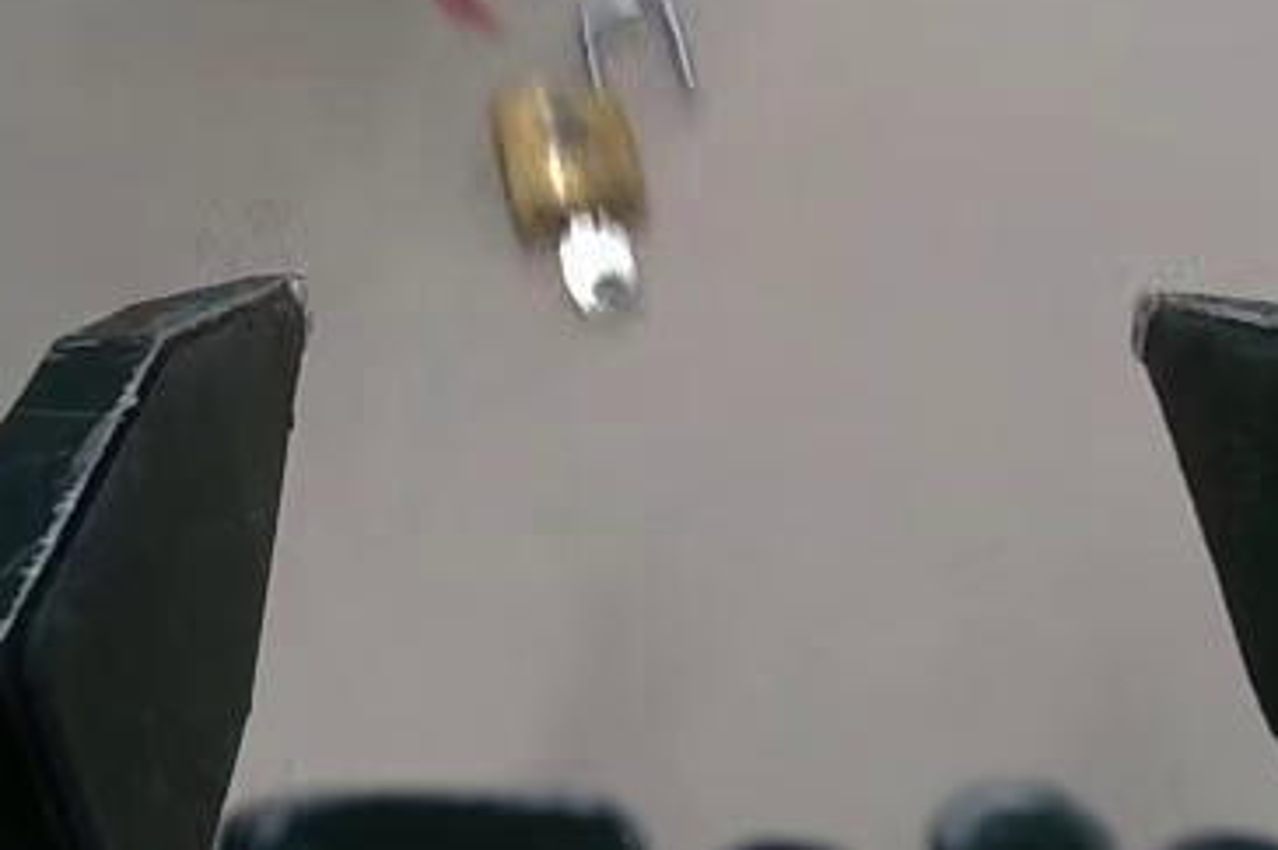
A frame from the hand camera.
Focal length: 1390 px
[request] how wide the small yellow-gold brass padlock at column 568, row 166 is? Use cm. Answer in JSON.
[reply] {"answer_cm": 2.5}
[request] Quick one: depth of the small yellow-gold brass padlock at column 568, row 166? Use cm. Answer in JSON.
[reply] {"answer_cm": 24.5}
